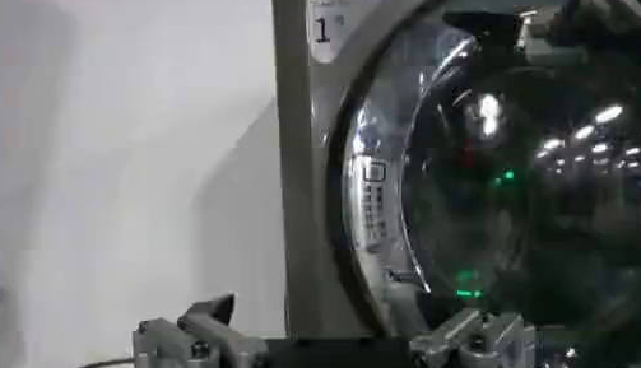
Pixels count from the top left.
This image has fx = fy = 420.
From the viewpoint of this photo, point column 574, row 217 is 50.9 centimeters away.
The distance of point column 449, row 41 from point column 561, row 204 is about 23.9 centimeters.
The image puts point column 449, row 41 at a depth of 52.5 centimeters.
